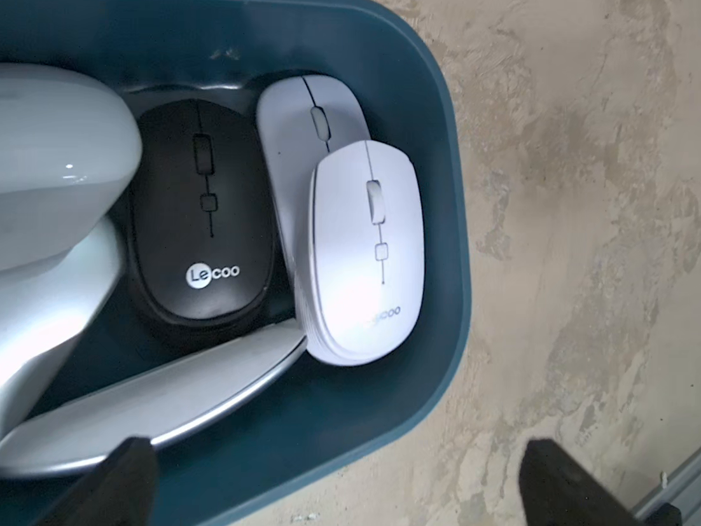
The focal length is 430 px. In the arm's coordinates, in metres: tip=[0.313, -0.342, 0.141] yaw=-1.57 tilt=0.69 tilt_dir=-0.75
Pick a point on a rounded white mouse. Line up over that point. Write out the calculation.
Rounded white mouse: at (360, 268)
Going straight down, the gripper lands at: (233, 349)
Gap right in the image ≈ 0.047 m
Gap up in the image ≈ 0.032 m
Image right, in the arm's axes = (cos(yaw), sin(yaw)) = (cos(-1.57), sin(-1.57)) = (0.001, -1.000)
Image up, in the arm's axes = (-sin(yaw), cos(yaw)) = (1.000, 0.001)
Move = gap right × image right + gap up × image up = 0.047 × (0.001, -1.000) + 0.032 × (1.000, 0.001) = (0.032, -0.047) m
Target = tip + move = (0.313, -0.342) + (0.032, -0.047) = (0.345, -0.389) m
Distance to move = √(0.032² + (-0.047)²) = 0.057 m
Lined up before the move (within 0.02 m)? 0.057 ≥ 0.02, so no
